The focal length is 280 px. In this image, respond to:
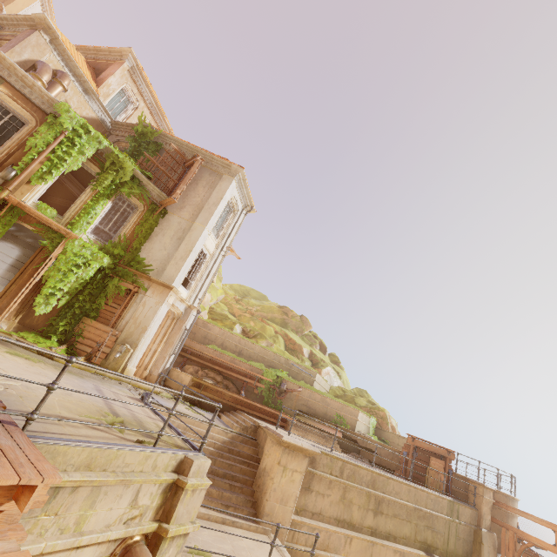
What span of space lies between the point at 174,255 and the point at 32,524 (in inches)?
488

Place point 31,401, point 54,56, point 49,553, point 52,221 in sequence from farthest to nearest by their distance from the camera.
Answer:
point 54,56 > point 52,221 > point 31,401 > point 49,553

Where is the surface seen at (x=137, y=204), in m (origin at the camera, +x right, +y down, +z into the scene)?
(-7.54, -3.94, 14.94)

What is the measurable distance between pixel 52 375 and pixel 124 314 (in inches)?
237

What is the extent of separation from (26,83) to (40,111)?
1005 mm

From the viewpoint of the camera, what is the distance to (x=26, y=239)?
37.9 ft

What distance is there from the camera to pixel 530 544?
39.0ft

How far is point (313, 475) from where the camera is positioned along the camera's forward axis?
392 inches

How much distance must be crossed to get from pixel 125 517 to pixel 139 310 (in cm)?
1019

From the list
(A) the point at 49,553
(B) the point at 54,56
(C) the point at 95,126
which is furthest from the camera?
(C) the point at 95,126

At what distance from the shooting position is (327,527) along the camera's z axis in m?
9.52

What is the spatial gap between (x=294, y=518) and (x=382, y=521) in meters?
4.12

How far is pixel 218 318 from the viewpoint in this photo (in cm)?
2450

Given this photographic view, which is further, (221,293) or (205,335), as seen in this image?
(221,293)

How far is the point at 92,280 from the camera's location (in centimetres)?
1304

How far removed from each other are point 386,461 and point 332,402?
4.32 meters

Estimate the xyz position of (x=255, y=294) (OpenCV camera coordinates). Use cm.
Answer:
(-318, 222, 3844)

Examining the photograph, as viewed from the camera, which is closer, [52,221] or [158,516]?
[158,516]

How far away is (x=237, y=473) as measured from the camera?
945 centimetres

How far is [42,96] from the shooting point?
11.6 metres

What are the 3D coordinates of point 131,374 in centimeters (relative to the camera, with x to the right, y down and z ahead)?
(-673, 441, 1278)

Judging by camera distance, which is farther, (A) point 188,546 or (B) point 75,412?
(A) point 188,546

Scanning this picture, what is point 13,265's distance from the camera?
446 inches
